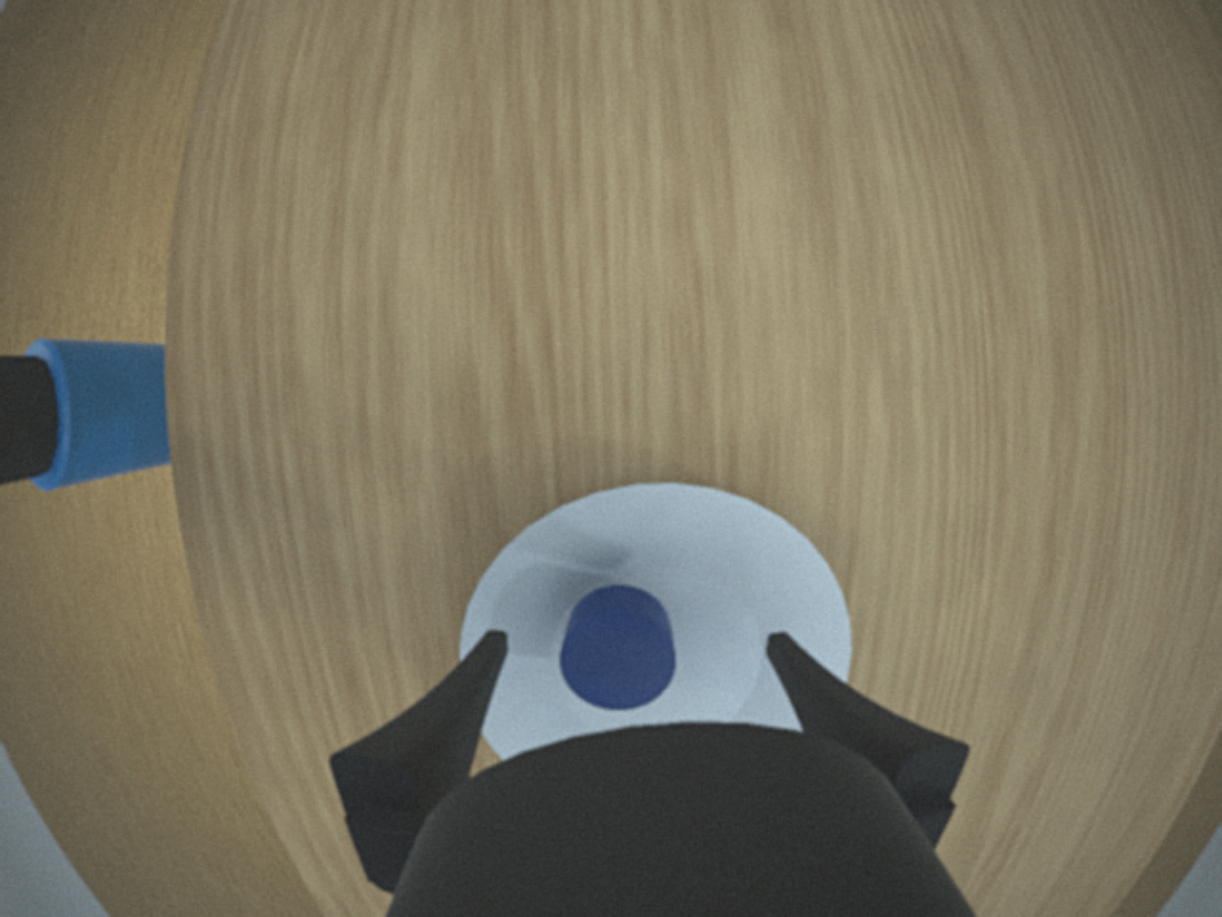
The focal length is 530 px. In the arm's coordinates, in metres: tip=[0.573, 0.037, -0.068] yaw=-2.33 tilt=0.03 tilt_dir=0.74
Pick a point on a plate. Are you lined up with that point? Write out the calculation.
Plate: at (701, 587)
Spot straight below the gripper: (638, 635)
Gap right in the image ≈ 0.024 m
Gap up in the image ≈ 0.009 m
Image right, in the arm's axes = (cos(yaw), sin(yaw)) = (cos(-2.33), sin(-2.33)) = (-0.688, -0.725)
Image up, in the arm's axes = (-sin(yaw), cos(yaw)) = (0.725, -0.688)
Move = gap right × image right + gap up × image up = 0.024 × (-0.688, -0.725) + 0.009 × (0.725, -0.688) = (-0.010, -0.024) m
Target = tip + move = (0.573, 0.037) + (-0.010, -0.024) = (0.563, 0.013) m
Distance to move = √((-0.010)² + (-0.024)²) = 0.026 m
Lined up (within 0.02 m)? 0.026 ≥ 0.02, so no
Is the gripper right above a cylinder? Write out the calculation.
Cylinder: at (617, 648)
Spot straight below the gripper: (638, 635)
Gap right in the image ≈ -0.006 m
Gap up in the image ≈ -0.005 m
Image right, in the arm's axes = (cos(yaw), sin(yaw)) = (cos(-2.33), sin(-2.33)) = (-0.688, -0.725)
Image up, in the arm's axes = (-sin(yaw), cos(yaw)) = (0.725, -0.688)
Move = gap right × image right + gap up × image up = -0.006 × (-0.688, -0.725) + (-0.005) × (0.725, -0.688) = (0.001, 0.008) m
Target = tip + move = (0.573, 0.037) + (0.001, 0.008) = (0.574, 0.045) m
Distance to move = √(0.001² + 0.008²) = 0.008 m
Lined up (within 0.02 m)? 0.008 < 0.02, so yes
